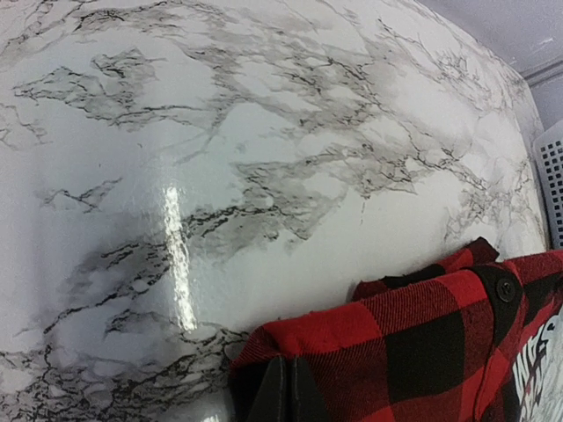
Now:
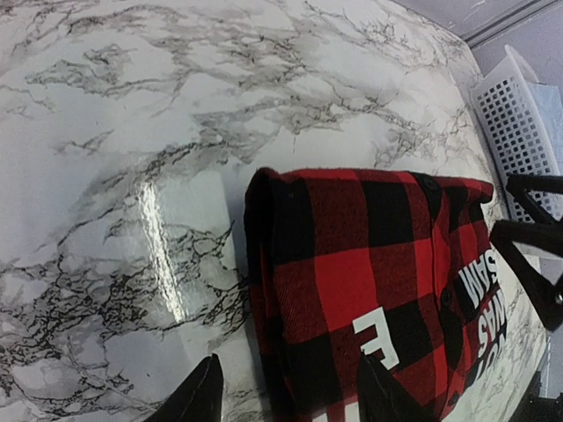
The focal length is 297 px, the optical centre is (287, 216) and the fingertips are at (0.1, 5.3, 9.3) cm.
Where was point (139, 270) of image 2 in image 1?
[150, 376]
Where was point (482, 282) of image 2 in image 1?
[529, 361]
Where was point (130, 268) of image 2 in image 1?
[139, 373]
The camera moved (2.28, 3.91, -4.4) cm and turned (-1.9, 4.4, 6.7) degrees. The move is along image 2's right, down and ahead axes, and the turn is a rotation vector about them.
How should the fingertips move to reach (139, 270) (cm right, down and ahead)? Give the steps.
Match in image 1: (150, 376)
Lens distortion: too large to triangulate
Depth ≈ 14.1 cm
Right of the camera ≈ -7.7 cm
Down from the camera ≈ 2.8 cm
Offset = (right, down, depth) − fingertips = (-7.7, 2.8, 14.1) − (0.1, 5.3, 9.3) = (-7.8, -2.5, 4.8) cm
Is that point where the fingertips would close? no
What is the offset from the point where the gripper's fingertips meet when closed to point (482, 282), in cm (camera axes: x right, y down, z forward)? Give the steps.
Match in image 1: (529, 361)
Lens distortion: too large to triangulate
Depth ≈ 23.4 cm
Right of the camera ≈ 18.4 cm
Down from the camera ≈ 6.2 cm
Offset = (right, down, depth) − fingertips = (18.4, 6.2, 23.4) − (0.1, 5.3, 9.3) = (18.3, 0.9, 14.1) cm
Is that point where the fingertips would close? no
